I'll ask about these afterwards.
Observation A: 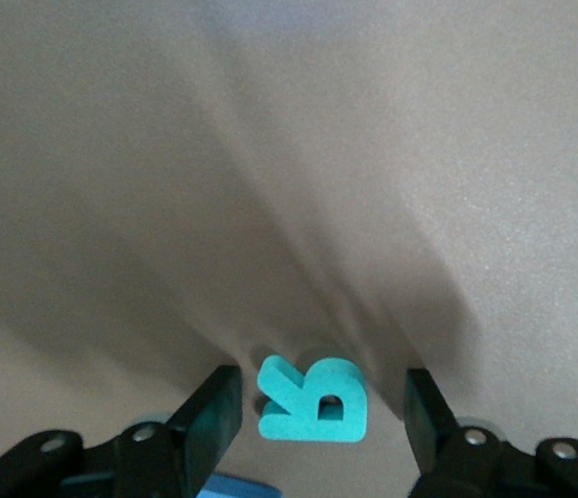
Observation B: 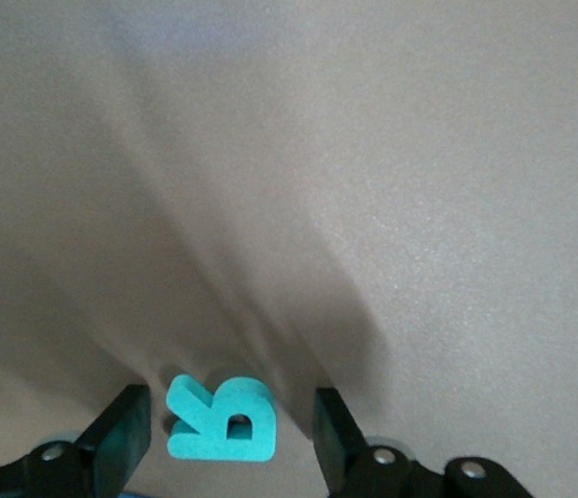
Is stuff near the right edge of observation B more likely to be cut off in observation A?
yes
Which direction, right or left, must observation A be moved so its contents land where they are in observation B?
left
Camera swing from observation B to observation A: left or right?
left
